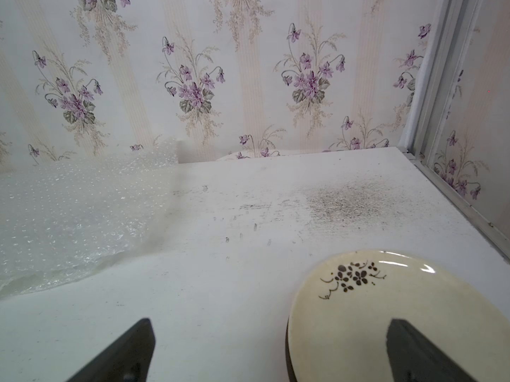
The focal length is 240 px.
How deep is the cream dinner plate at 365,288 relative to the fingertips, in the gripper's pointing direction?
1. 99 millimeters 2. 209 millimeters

1.

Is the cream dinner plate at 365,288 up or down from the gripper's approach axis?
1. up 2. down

2.

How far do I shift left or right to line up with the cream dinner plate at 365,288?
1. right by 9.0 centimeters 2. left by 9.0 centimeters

1.

